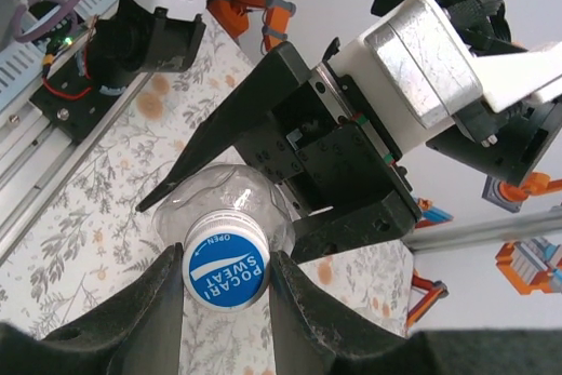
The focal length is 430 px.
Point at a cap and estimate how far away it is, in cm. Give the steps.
Pixel: (225, 244)
Endpoints: (184, 258), (268, 262)
Span in the image = sqrt((268 - 184)^2 + (262 - 258)^2) = 84 px
Physical span ≈ 2.8 cm
Depth = focal length * physical span / span in the image = 430 * 2.8 / 84 = 14.3 cm
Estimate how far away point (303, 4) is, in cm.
69.5
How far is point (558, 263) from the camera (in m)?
0.791
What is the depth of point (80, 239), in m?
0.457
